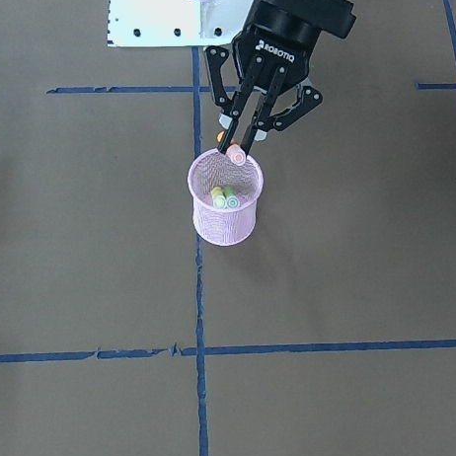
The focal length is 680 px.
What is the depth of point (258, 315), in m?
0.855
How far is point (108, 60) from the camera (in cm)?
101.3
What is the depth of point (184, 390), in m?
0.813
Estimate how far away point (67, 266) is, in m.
0.874
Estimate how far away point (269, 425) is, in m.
0.802
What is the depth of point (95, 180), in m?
0.925
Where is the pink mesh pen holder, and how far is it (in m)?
(225, 203), 0.805 m
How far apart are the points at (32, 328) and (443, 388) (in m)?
0.509
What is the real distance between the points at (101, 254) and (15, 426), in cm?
23.6
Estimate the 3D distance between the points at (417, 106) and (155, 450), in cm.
61.5
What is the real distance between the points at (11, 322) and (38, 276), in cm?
6.6
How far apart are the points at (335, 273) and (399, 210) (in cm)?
13.3
